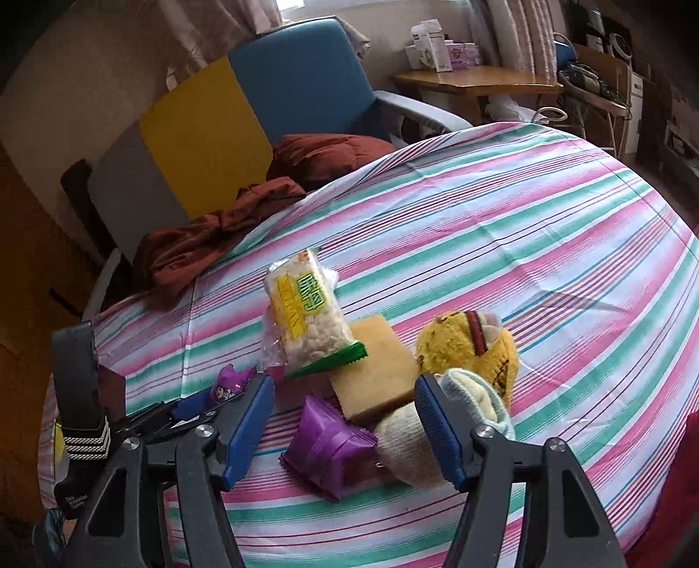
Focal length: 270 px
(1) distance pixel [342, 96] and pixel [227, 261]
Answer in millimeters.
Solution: Straight line: 626 mm.
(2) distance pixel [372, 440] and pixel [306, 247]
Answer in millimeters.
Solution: Straight line: 239 mm.
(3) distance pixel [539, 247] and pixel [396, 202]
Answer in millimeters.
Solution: Straight line: 181 mm.
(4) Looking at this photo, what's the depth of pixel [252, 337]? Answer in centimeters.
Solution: 27.5 cm or so.
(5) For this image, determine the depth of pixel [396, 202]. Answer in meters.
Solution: Roughly 0.321 m.
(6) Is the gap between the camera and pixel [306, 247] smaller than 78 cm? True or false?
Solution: True
